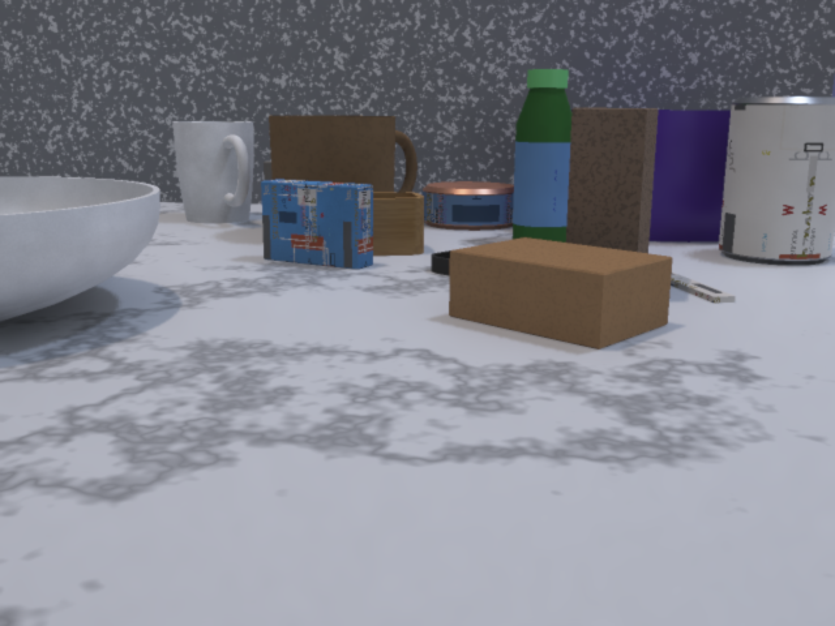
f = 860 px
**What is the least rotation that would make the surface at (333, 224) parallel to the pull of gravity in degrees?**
~0°

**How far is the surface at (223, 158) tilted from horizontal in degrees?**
~87°

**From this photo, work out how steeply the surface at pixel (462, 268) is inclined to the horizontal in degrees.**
~90°

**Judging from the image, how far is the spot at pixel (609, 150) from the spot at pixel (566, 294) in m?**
~0.11 m

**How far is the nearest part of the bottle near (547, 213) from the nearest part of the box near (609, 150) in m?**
~0.12 m

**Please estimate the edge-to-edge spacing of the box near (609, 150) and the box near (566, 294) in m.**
~0.02 m

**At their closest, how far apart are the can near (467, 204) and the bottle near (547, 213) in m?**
~0.05 m

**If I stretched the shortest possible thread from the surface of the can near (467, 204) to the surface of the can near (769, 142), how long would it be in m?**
~0.18 m

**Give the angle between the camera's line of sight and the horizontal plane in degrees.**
~13°

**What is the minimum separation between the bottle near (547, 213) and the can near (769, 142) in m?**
~0.11 m

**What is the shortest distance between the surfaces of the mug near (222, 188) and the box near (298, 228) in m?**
~0.14 m

